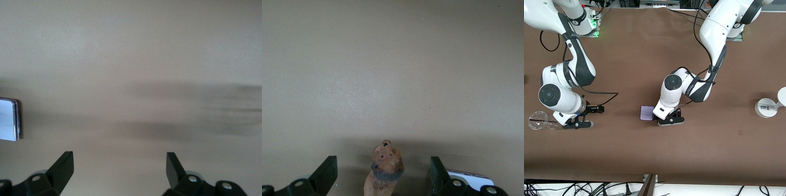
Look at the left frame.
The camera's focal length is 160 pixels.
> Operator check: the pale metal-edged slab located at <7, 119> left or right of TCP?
left
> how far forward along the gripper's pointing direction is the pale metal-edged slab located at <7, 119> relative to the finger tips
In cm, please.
14.8
